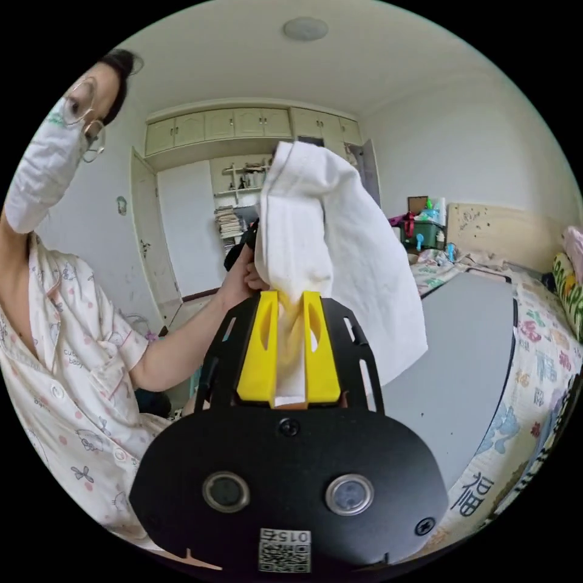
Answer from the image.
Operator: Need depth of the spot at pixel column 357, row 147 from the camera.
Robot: 3.27 m
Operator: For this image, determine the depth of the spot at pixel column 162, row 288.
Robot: 2.91 m
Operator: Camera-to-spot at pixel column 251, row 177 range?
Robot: 3.36 m
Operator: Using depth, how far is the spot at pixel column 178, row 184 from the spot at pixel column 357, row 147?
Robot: 4.55 m
